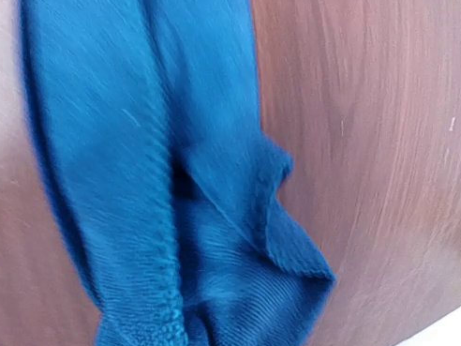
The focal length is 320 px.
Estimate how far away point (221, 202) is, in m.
0.136
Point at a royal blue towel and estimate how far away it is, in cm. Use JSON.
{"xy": [163, 173], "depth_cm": 12.6}
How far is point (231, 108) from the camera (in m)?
0.128
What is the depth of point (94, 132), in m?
0.117
